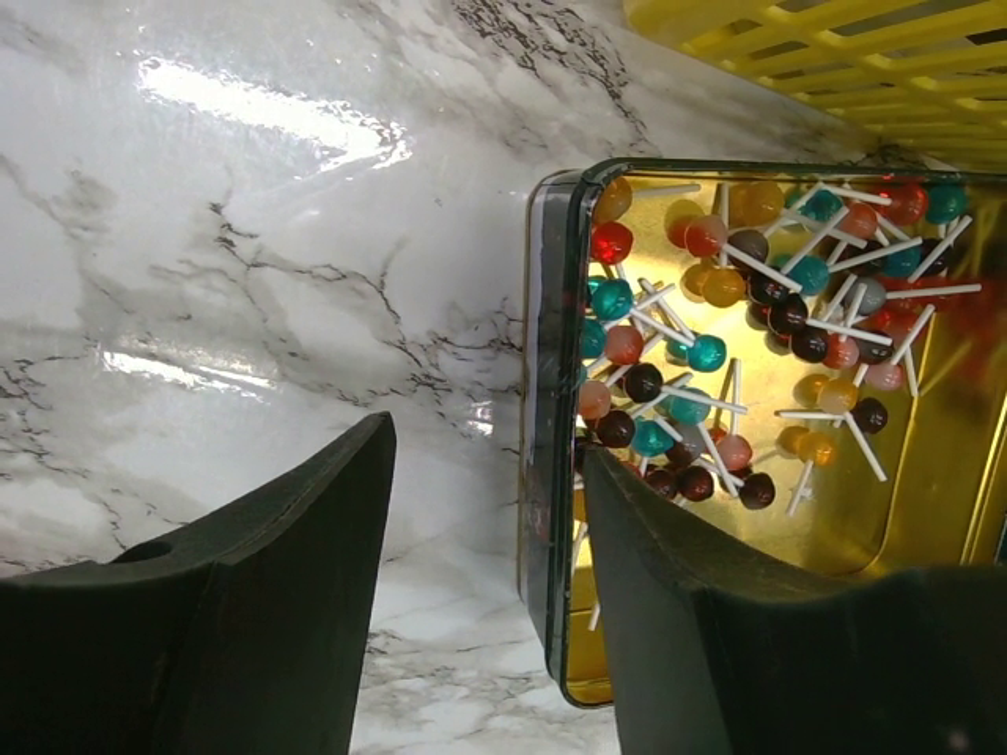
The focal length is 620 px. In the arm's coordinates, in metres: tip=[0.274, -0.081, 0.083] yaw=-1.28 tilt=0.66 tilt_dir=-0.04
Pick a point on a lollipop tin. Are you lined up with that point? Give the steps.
Lollipop tin: at (542, 472)
Spot straight below the gripper: (440, 388)
Error right in the image ≈ 0.030 m
Error up in the image ≈ -0.023 m
Image right, in the arm's axes = (cos(yaw), sin(yaw)) = (cos(-1.28), sin(-1.28)) = (0.287, -0.958)
Image up, in the arm's axes = (-sin(yaw), cos(yaw)) = (0.958, 0.287)
Move = error right * image right + error up * image up = 0.030 * (0.287, -0.958) + (-0.023) * (0.958, 0.287) = (-0.013, -0.035) m
Target = tip + move = (0.274, -0.081) + (-0.013, -0.035) = (0.261, -0.116) m
Length of the move = sqrt((-0.013)^2 + (-0.035)^2) = 0.037 m
Lined up (within 0.02 m)? 0.037 >= 0.02, so no
